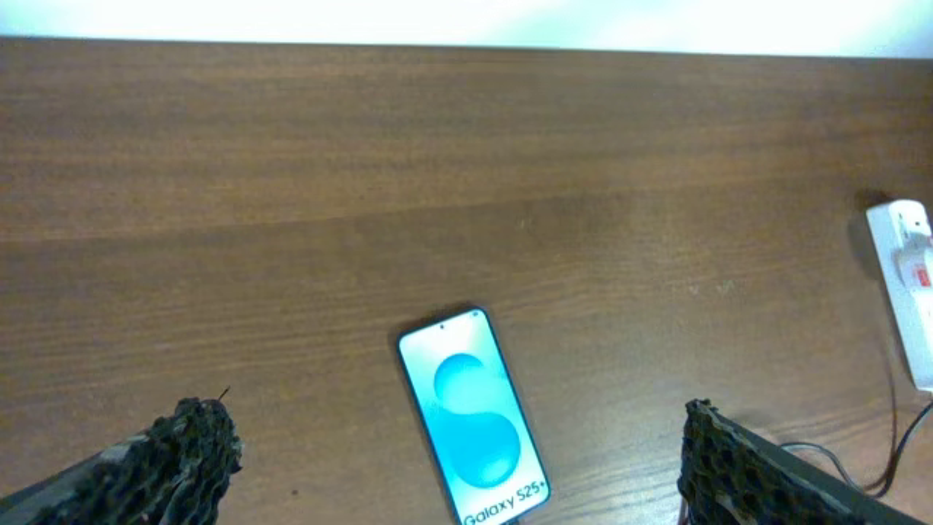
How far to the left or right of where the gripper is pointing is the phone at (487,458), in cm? Approximately 1.5 cm to the right.
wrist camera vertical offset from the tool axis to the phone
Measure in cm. It's 21.5 cm down.
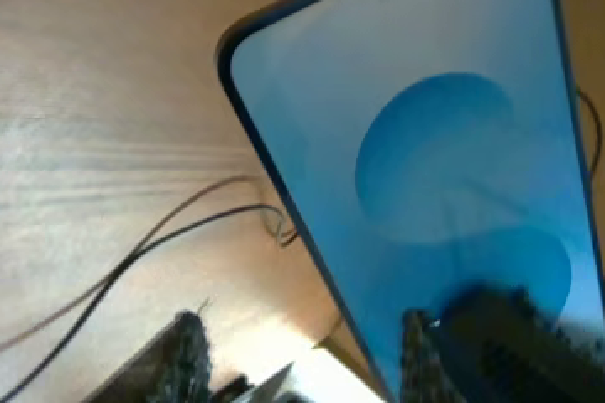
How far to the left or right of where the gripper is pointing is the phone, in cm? Approximately 1.9 cm to the right.
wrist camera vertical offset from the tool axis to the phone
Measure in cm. It's 3.4 cm up.
